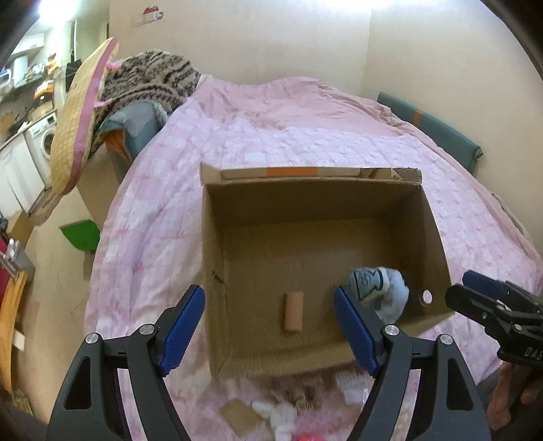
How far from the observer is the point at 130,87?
1.660 ft

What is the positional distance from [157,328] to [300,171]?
371 mm

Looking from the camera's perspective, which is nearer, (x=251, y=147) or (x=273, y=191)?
(x=273, y=191)

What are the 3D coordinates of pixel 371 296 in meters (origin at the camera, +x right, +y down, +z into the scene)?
(0.123, 0.079, 0.222)

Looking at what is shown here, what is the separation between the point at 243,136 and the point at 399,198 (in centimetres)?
57.6

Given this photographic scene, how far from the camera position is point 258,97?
1.157 m

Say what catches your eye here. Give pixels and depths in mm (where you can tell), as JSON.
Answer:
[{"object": "washing machine", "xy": [42, 142]}, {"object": "bed", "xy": [305, 135], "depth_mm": 757}]

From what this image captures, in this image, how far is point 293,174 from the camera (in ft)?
1.275

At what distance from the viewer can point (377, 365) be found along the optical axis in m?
0.057

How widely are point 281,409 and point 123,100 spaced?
0.806 meters

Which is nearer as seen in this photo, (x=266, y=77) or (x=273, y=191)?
(x=273, y=191)

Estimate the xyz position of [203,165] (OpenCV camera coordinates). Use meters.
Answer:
(-0.074, -0.073, 0.217)

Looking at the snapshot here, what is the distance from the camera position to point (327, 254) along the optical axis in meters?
0.294

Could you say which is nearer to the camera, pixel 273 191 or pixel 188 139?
pixel 273 191

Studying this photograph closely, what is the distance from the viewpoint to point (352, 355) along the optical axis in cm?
15.8

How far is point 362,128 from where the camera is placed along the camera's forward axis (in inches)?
36.40

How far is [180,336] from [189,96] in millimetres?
892

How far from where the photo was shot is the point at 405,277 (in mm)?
277
